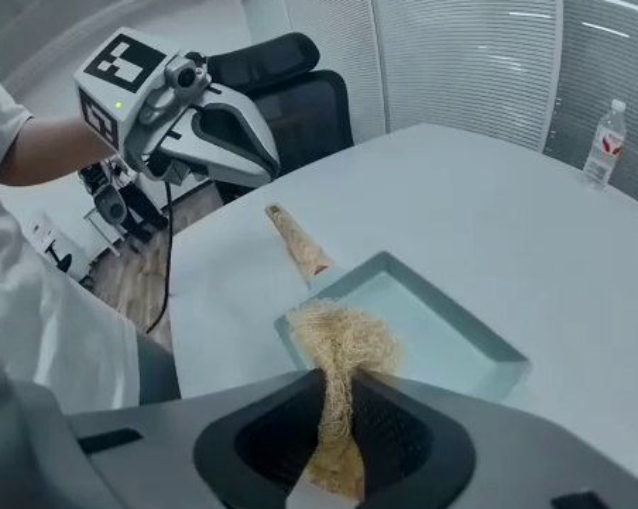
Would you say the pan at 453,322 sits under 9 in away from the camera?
yes
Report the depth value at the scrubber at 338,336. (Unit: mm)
107 mm
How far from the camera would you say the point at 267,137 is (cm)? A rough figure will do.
19 cm
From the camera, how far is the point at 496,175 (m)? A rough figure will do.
0.35 m
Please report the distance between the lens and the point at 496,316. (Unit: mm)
166 mm
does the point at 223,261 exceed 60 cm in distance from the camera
no
